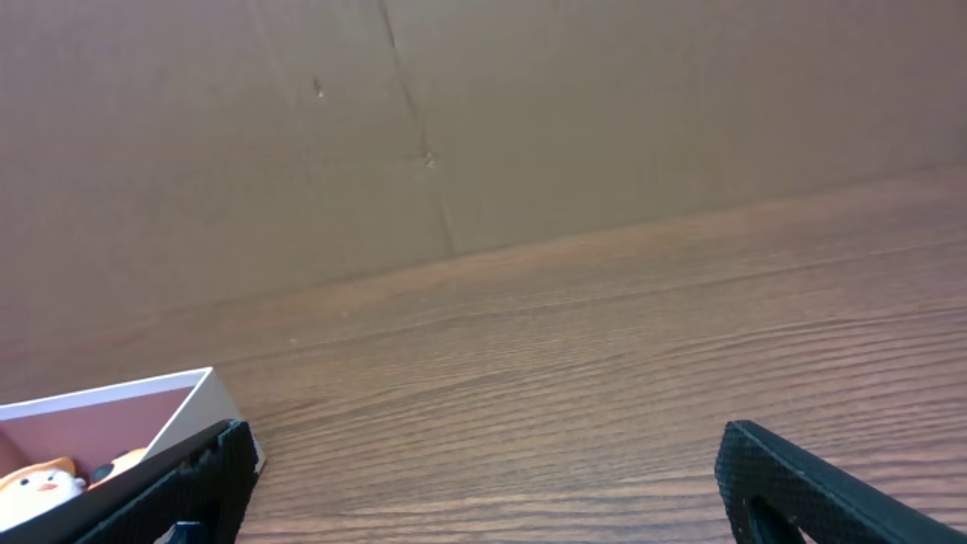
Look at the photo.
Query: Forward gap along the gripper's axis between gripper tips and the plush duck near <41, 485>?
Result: The plush duck near <41, 485>: 17.5 centimetres.
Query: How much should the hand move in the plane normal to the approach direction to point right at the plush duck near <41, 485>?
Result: Move the gripper 31.0 centimetres left and 21.0 centimetres down.
